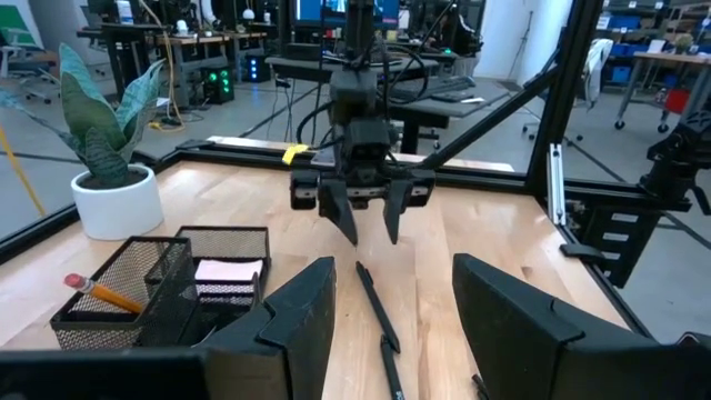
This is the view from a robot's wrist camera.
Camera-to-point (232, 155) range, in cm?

Roughly 74.9 cm

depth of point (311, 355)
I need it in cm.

Roughly 7.5 cm

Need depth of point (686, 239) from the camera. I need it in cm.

Roughly 234.8 cm

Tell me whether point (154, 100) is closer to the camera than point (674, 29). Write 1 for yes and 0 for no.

1

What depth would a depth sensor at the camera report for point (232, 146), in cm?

Roughly 79.7 cm

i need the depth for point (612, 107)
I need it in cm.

Roughly 510.5 cm

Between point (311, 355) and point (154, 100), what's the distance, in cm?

Roughly 51.9 cm

